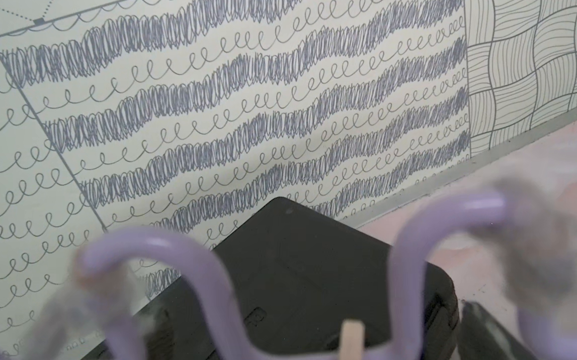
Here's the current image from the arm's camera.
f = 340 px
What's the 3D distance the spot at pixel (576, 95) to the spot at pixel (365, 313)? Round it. I get 45 cm.
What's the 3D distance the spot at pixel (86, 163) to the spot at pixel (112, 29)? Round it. I get 11 cm.
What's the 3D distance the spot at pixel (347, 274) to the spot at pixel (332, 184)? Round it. I get 15 cm.
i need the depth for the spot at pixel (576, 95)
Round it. I'd say 43 cm.
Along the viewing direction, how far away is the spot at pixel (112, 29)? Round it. It's about 27 cm away.
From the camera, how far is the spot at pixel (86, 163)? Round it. Estimated at 31 cm.
